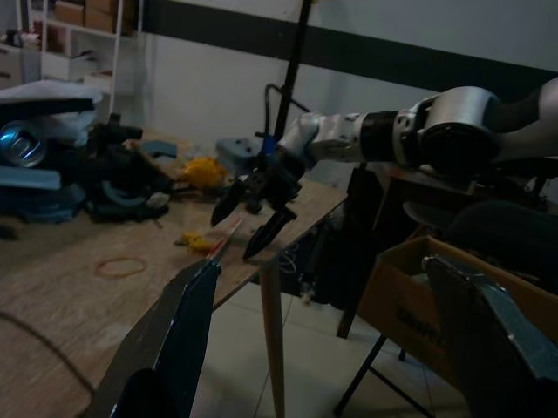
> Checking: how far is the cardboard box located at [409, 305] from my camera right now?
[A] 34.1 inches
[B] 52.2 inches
[A] 34.1 inches
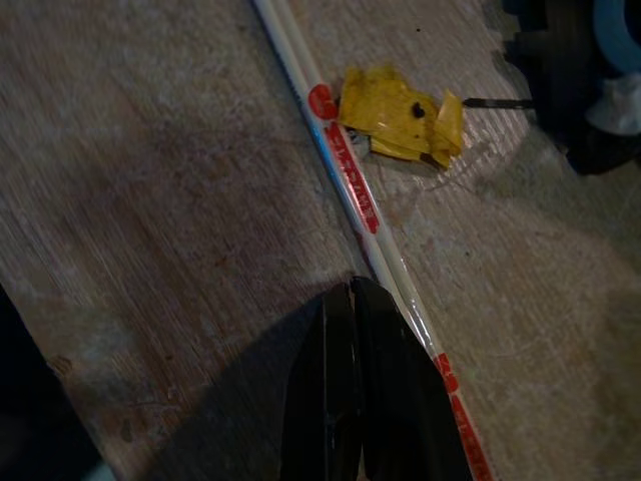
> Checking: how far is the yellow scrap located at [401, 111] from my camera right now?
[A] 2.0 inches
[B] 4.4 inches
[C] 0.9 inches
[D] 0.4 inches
[B] 4.4 inches
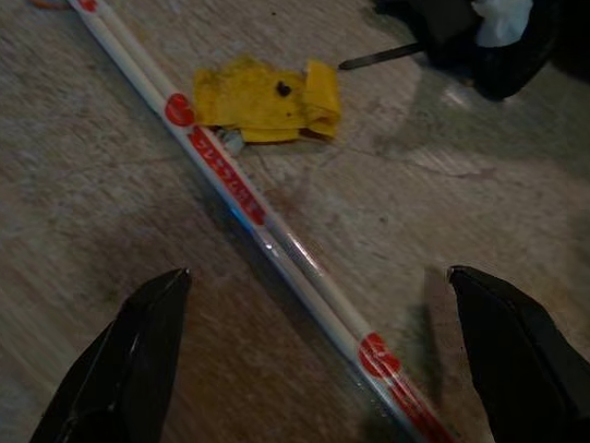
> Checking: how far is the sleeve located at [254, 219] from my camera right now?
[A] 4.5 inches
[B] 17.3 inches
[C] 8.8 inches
[A] 4.5 inches
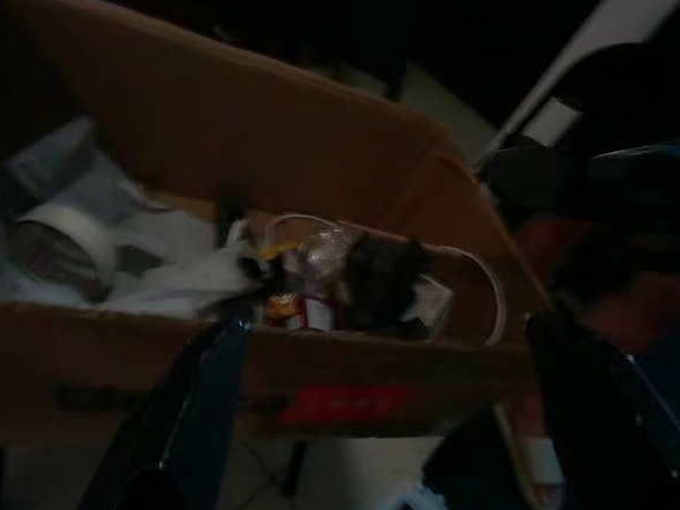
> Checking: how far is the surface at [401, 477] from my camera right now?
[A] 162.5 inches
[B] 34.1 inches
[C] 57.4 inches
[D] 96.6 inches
[B] 34.1 inches
